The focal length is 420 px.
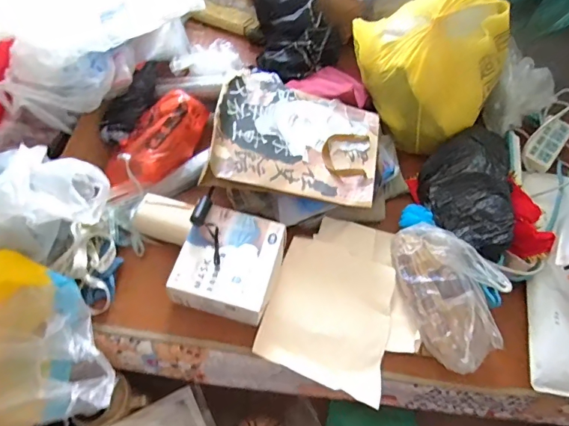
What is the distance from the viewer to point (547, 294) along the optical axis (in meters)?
0.93

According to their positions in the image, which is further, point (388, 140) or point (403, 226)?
point (388, 140)

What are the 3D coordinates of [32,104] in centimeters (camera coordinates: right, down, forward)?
(-56.4, -24.4, 94.2)

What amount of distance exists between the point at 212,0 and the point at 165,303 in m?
1.11

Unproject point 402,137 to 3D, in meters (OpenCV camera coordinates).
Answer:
(0.326, -0.208, 1.164)

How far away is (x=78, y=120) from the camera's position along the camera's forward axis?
3.365 ft

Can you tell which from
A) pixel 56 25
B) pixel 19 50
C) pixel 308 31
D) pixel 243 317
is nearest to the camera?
pixel 243 317

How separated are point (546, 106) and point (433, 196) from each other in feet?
1.81

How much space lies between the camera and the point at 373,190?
95.1 centimetres

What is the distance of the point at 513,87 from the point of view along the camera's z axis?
4.053ft

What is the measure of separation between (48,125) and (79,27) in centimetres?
33.5

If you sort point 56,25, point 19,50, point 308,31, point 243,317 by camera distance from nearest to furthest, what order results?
point 243,317, point 19,50, point 56,25, point 308,31

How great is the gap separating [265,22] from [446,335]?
43.33 inches

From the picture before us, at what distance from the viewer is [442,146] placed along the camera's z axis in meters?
1.15

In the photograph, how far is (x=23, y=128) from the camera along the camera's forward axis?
37.67 inches

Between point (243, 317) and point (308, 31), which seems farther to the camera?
point (308, 31)

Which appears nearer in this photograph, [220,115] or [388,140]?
[220,115]

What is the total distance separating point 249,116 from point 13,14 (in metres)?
0.62

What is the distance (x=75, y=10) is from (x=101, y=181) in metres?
0.61

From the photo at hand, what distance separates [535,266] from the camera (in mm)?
964

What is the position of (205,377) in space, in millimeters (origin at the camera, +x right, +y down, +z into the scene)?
(-179, 373, 954)

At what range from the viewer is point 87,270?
0.92 meters

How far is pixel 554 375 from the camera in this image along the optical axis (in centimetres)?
88.1
